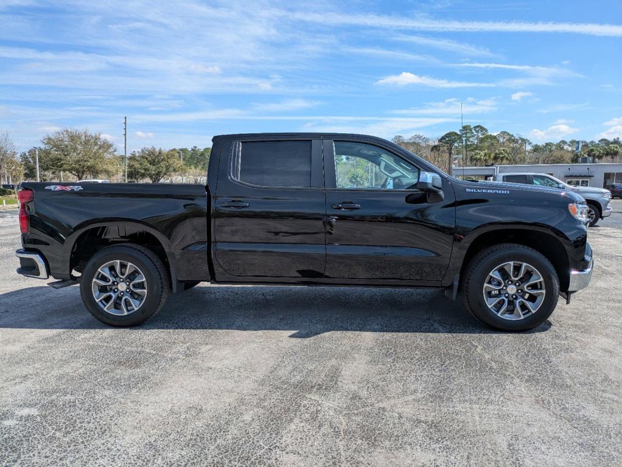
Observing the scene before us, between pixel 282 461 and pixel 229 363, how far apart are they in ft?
4.64

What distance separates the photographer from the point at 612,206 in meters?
29.5

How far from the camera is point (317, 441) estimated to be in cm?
268

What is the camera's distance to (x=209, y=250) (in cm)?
461

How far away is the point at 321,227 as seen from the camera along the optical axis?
14.7 feet

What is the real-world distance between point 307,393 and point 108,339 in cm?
220

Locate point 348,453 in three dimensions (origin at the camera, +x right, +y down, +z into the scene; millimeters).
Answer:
(205, 1206, 2561)

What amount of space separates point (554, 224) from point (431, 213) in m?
1.15

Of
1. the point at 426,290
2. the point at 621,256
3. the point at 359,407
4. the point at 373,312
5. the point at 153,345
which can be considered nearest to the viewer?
the point at 359,407

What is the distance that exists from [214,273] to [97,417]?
6.41 ft

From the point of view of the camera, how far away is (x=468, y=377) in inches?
138

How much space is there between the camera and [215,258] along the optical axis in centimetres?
462

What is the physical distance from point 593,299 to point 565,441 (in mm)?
3786

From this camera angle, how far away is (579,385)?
11.1 feet

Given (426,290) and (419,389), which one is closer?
(419,389)

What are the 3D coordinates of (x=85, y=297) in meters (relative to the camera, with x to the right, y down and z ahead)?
(-2.23, 0.64, 4.62)

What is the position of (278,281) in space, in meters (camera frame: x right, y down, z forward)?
(-0.33, 0.48, 4.68)

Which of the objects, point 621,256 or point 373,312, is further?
point 621,256

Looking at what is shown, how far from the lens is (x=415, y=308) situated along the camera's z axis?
212 inches

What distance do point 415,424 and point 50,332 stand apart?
11.9 feet

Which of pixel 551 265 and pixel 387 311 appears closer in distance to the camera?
pixel 551 265

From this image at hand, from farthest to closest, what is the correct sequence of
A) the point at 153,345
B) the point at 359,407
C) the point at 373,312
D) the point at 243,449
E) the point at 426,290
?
the point at 426,290 → the point at 373,312 → the point at 153,345 → the point at 359,407 → the point at 243,449

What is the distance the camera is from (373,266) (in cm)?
450
